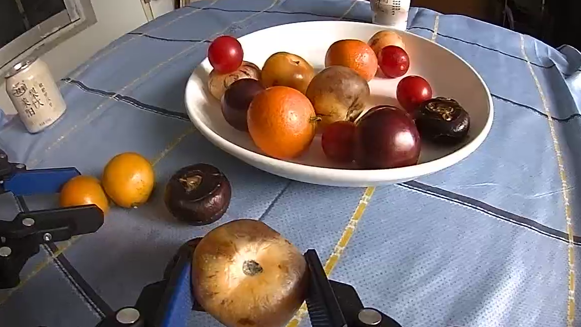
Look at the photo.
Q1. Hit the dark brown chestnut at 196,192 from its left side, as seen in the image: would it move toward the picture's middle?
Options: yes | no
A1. yes

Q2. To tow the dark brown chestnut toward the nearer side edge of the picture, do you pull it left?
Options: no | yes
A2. yes

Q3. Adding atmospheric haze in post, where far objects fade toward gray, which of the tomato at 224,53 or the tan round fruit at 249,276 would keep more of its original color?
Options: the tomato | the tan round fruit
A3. the tan round fruit

